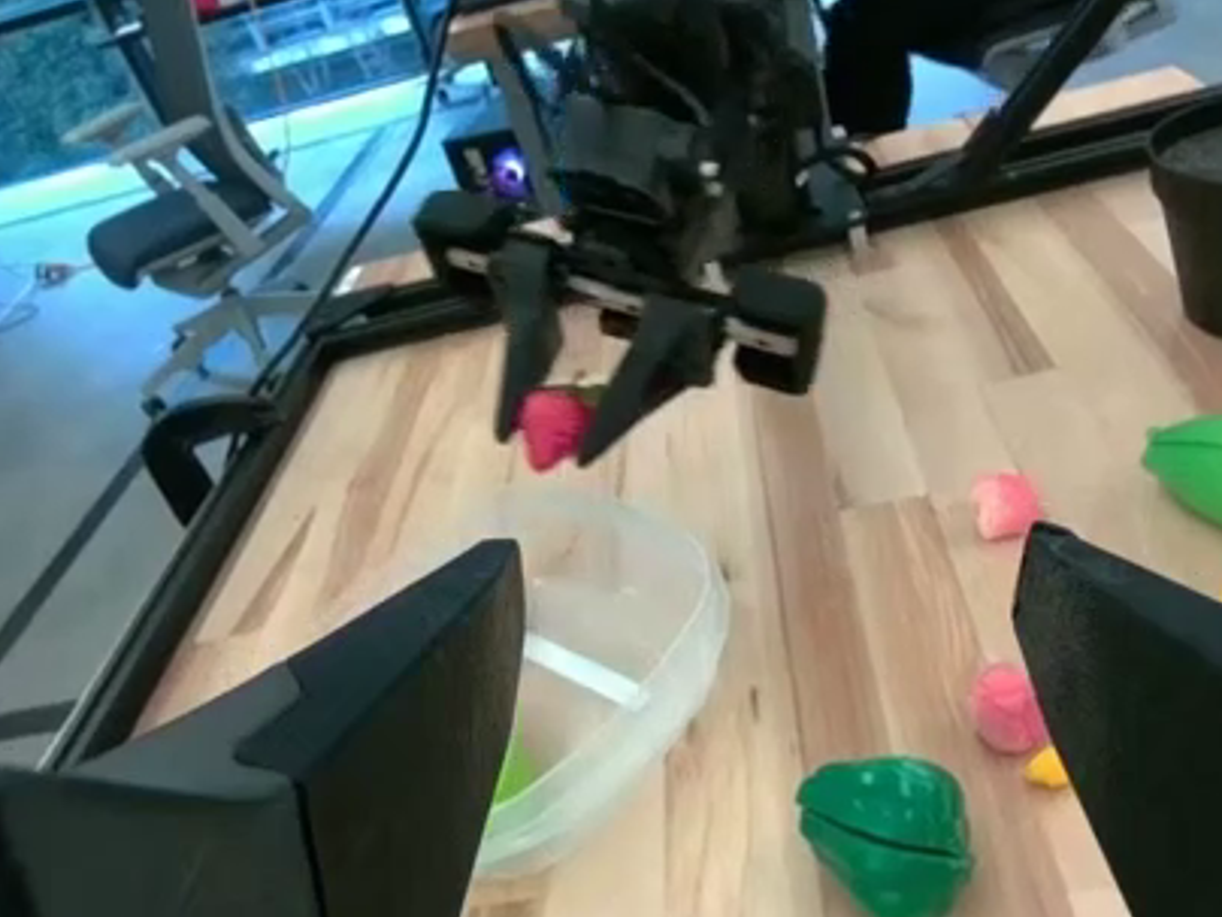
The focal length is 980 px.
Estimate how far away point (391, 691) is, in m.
0.071
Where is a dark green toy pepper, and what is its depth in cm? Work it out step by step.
Position in the image: (881, 821)
Opposite edges: (814, 850), (965, 832)
Size in the image = sqrt((965 - 814)**2 + (850 - 832)**2) = 152 px
Actual size ~ 4.7 cm
Distance from the camera = focal length * actual size / size in the image = 980 * 4.7 / 152 = 30.3 cm
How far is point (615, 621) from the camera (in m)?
0.448
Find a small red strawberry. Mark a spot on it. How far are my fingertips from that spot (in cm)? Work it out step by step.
Where the fingertips would meet: at (763, 579), depth ~ 11.0 cm
Small red strawberry: at (558, 410), depth ~ 39.9 cm
Ahead = object depth - fingertip depth = 39.9 - 11.0 = 28.9 cm
Right of the fingertips ~ -5.6 cm
Down from the fingertips ~ -1.8 cm
Straight-line distance = sqrt(ahead**2 + right**2 + down**2) = sqrt(28.9**2 + (-5.6)**2 + (-1.8)**2) = 29.5 cm
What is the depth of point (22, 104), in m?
4.351
